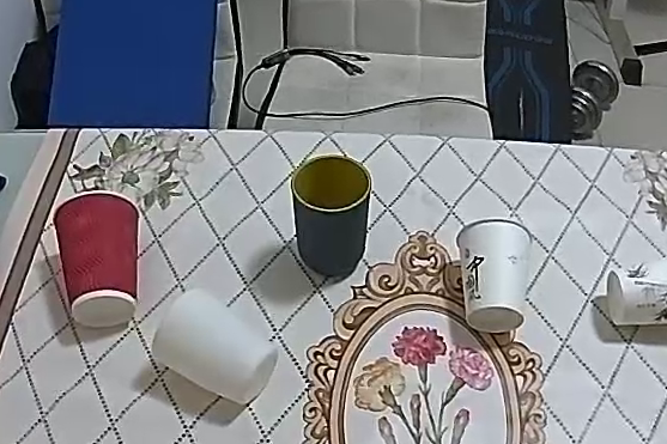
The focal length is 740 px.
In a copy of this image mirrored top-to-bottom, is the white printed cup near (x=492, y=274) to the right or left of the plain white cup near (x=213, y=346)?
right
After turning the image 90 degrees counterclockwise, is the red ribbed paper cup near (x=97, y=262) above or below the plain white cup near (x=213, y=346)?
below
Making a two-panel strip of the red ribbed paper cup near (x=97, y=262) and the white printed cup near (x=492, y=274) arranged as they are in the photo, which panel goes on the left, the red ribbed paper cup near (x=97, y=262) or the white printed cup near (x=492, y=274)?
the red ribbed paper cup
